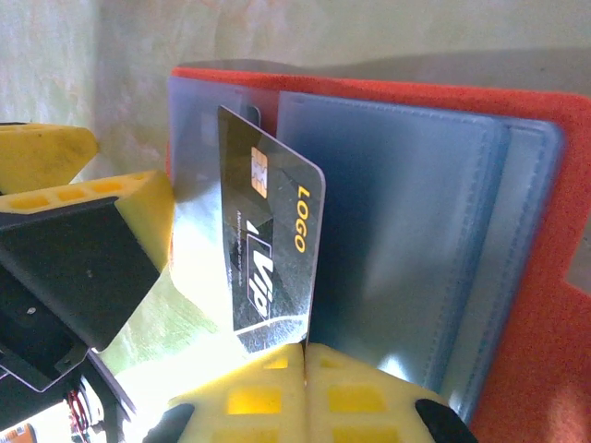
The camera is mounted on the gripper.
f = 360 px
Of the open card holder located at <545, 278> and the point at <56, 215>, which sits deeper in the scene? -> the point at <56, 215>
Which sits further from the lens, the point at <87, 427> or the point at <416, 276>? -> the point at <87, 427>
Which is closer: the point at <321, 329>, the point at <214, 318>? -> the point at <321, 329>
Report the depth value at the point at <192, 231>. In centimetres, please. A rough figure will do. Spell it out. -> sixteen centimetres
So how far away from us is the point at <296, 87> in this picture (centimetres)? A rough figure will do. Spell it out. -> eleven centimetres
